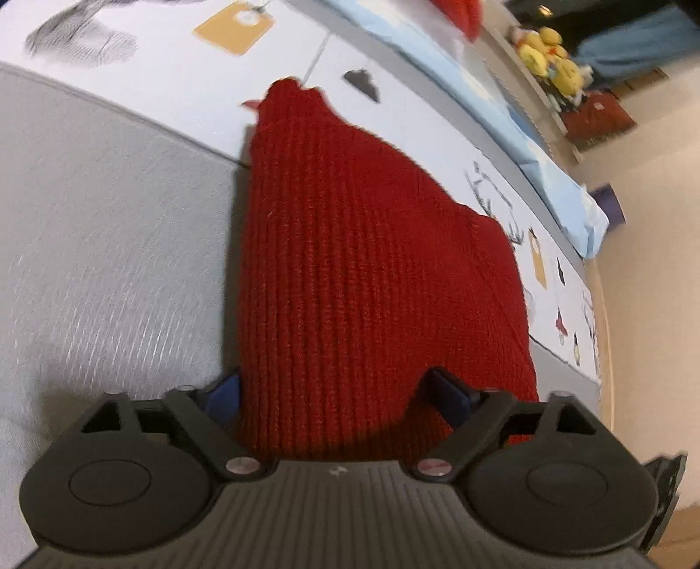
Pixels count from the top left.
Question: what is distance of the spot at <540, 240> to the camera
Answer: 24.6 inches.

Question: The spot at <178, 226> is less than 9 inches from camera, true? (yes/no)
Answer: Yes.

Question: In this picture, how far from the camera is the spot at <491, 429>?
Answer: 2.9 inches.

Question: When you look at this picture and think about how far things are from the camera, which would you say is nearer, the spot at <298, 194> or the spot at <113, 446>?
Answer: The spot at <113, 446>.

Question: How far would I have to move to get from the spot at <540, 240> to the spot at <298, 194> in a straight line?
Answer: 25.8 inches.

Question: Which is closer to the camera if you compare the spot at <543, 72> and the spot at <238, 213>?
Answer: The spot at <238, 213>.

